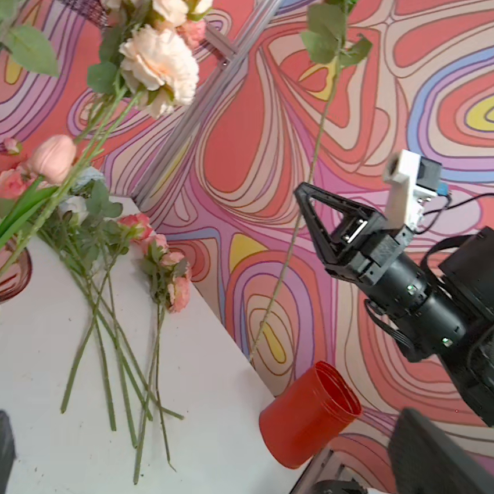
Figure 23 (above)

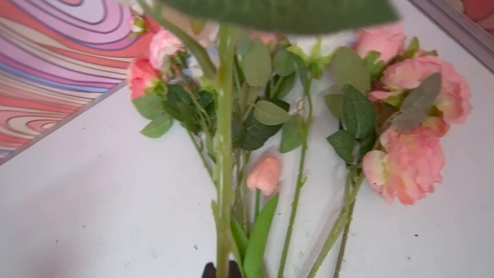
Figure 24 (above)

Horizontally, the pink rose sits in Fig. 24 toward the right.
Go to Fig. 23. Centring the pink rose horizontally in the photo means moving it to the right.
